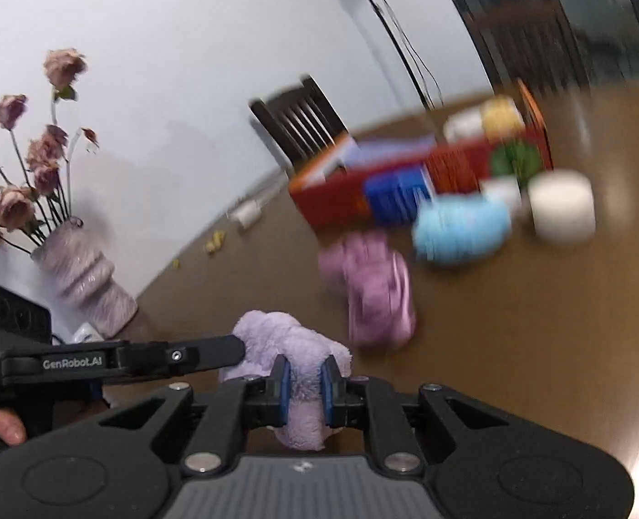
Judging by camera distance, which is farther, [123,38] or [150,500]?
[123,38]

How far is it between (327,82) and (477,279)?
140.9 cm

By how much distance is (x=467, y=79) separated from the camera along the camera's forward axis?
162.0 cm

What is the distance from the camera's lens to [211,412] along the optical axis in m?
0.074

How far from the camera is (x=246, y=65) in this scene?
40.38 inches

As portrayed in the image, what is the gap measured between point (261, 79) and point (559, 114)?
977 millimetres

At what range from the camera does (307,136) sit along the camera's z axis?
3.744 feet

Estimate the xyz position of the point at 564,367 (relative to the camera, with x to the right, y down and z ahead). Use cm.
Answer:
(14.0, 5.7, 14.7)

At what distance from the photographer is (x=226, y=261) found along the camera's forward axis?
569 mm

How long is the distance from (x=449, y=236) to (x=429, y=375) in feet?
0.375

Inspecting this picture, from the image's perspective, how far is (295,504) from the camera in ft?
0.140

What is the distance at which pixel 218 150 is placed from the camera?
0.926 metres

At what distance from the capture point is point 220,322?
394 millimetres

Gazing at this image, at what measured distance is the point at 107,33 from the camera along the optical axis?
638 mm

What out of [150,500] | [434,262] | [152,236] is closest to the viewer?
[150,500]

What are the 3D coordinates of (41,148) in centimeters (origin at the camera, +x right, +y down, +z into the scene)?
(-45.4, -19.7, 39.7)

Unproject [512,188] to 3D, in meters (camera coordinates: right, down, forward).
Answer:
(0.185, -0.070, 0.282)

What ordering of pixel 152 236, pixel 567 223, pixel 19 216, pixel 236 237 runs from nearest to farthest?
pixel 567 223 < pixel 19 216 < pixel 236 237 < pixel 152 236

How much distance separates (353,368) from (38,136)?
79.0cm

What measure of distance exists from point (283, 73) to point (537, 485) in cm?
137.1

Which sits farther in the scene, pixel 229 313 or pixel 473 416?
pixel 229 313

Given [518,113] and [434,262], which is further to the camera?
[518,113]

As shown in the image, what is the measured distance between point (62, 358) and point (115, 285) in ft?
1.826
